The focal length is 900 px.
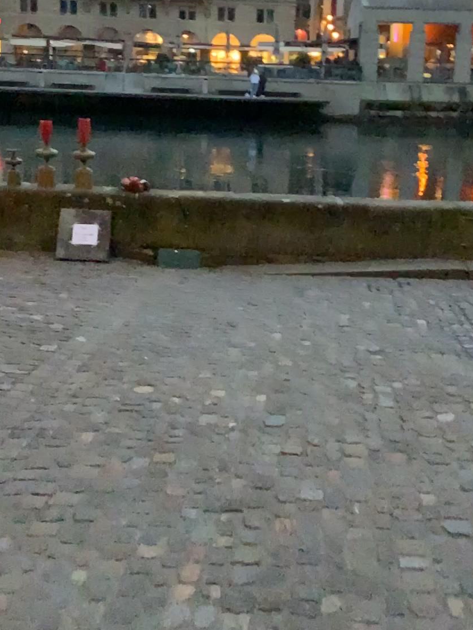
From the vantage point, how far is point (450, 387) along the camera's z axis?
4.43 metres

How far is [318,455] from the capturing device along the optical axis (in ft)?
11.7

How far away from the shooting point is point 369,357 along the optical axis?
4.89 meters

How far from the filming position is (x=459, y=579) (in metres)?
2.66

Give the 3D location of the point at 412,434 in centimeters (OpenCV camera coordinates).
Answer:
(73, 50, 380)

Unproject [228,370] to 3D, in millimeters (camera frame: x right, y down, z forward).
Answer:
(-38, 284, 4676)

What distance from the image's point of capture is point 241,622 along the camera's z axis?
95.5 inches

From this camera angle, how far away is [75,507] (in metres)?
3.09

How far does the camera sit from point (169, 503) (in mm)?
3136

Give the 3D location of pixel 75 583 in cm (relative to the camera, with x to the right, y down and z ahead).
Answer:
(-45, 75, 262)

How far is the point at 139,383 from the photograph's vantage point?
4.46 metres

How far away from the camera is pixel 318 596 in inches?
101
